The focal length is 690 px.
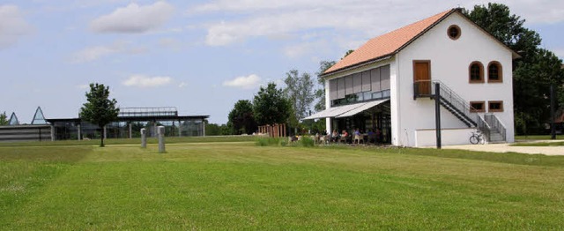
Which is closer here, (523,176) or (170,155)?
(523,176)

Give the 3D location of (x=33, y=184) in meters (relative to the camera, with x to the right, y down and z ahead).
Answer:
(-5.49, 1.53, 15.25)

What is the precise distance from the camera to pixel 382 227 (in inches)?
330

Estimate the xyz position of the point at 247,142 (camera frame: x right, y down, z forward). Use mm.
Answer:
(-2744, 2118, 54469)

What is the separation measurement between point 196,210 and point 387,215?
2.82 m

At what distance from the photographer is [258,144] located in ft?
142

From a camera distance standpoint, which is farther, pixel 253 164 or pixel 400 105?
pixel 400 105

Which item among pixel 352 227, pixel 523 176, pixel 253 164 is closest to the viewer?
pixel 352 227

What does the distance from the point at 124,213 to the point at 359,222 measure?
347 cm

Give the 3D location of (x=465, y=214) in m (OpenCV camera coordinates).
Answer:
(2.44, 1.32, 9.18)

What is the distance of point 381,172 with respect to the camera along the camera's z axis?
661 inches

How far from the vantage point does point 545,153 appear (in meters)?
23.6

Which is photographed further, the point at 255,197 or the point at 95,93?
the point at 95,93

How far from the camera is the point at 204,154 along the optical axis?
29.5 meters

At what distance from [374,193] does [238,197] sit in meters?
2.33

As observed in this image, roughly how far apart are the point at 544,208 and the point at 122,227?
5.77m

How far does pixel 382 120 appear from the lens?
44.1 m

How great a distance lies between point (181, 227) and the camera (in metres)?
8.61

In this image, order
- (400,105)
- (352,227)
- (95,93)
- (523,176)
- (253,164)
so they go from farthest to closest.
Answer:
(95,93) > (400,105) > (253,164) > (523,176) > (352,227)

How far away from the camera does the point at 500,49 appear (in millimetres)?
41938

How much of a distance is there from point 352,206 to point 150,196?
153 inches

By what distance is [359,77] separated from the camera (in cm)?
4534

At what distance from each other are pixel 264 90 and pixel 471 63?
3526 cm
